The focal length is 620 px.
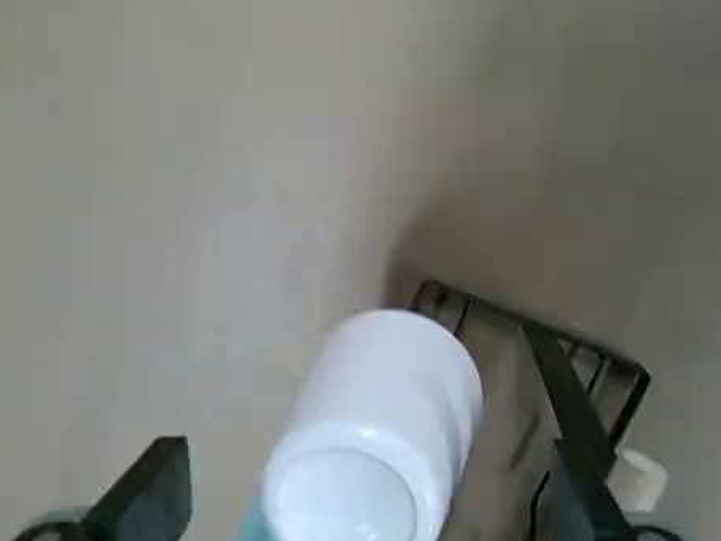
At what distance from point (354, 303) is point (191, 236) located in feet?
0.32

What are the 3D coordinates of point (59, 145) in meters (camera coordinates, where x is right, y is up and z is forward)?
(-0.166, 0.069, 0.350)

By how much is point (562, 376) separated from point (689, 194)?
5.26 inches

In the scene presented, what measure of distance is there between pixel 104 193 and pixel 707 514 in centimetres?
38.9

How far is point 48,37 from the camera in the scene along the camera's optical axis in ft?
1.12

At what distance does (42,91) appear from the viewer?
34.6 centimetres

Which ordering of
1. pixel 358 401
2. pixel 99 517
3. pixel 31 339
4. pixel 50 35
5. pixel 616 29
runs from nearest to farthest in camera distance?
pixel 99 517 → pixel 358 401 → pixel 616 29 → pixel 50 35 → pixel 31 339

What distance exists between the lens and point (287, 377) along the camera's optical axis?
1.177 feet

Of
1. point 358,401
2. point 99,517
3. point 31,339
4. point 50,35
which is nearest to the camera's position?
point 99,517

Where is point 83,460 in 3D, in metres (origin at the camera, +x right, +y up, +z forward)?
(-0.164, -0.113, 0.382)

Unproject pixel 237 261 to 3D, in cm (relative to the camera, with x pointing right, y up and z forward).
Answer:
(-6.8, 0.5, 35.0)

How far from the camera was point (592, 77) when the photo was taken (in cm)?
31.1

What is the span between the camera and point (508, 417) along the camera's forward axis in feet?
1.14

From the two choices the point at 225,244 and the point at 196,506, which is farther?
the point at 196,506

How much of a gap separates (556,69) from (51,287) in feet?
1.00

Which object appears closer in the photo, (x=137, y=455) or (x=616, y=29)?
(x=616, y=29)

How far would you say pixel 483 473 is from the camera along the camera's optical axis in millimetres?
355

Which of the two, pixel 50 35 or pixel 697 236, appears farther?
pixel 50 35

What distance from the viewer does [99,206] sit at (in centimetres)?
35.4

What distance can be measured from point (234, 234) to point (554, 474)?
252mm

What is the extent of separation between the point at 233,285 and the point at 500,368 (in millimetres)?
157

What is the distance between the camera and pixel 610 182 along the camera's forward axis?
1.048 feet

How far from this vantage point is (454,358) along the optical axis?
0.21 m
